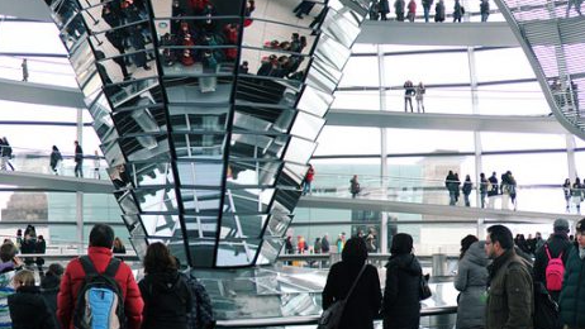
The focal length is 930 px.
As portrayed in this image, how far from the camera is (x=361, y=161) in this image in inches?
1374

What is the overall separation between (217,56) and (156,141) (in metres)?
1.53

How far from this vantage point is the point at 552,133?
32.1m

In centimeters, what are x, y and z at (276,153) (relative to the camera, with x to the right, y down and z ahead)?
(-22, -15, 1305)

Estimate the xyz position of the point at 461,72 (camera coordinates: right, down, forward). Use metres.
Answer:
(6.24, -3.40, 34.61)

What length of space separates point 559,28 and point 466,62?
1087cm

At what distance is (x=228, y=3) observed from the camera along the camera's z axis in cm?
1182

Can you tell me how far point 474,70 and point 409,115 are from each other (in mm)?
5208

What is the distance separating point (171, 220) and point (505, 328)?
752 cm

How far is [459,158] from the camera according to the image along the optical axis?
34.7 meters

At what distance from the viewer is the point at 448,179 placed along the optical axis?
3108 centimetres

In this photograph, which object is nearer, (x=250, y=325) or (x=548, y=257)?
(x=250, y=325)

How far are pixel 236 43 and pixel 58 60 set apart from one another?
2098 centimetres

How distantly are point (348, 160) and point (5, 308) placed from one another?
1072 inches

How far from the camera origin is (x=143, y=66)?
40.3 feet

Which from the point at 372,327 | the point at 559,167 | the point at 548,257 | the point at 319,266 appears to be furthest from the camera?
the point at 559,167

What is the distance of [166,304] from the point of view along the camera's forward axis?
6377 mm

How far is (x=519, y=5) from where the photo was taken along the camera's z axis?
23937 millimetres

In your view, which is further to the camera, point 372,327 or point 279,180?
point 279,180

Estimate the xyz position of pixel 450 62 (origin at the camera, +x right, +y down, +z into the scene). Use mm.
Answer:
(5834, -3782, 34648)

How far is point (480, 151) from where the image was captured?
3431 cm

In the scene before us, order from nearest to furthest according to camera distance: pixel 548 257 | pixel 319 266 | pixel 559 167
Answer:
pixel 548 257, pixel 319 266, pixel 559 167

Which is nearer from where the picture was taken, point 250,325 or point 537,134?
point 250,325
